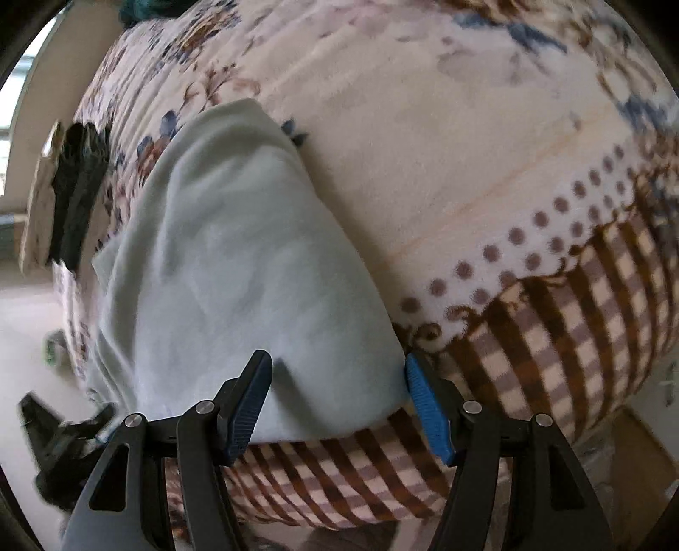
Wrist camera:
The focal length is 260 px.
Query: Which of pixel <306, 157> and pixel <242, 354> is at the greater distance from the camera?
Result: pixel <306, 157>
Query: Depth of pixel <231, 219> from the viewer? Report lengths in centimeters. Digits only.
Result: 13.1
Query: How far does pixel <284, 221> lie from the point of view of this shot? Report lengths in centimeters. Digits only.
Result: 12.5
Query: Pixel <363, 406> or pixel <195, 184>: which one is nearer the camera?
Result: pixel <363, 406>
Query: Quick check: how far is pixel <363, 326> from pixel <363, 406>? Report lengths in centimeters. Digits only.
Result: 3.9
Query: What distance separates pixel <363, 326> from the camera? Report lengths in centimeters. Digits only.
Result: 11.9
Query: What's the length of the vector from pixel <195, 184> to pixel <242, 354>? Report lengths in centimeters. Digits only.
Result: 11.1
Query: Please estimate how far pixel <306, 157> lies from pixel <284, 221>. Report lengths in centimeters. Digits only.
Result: 7.1
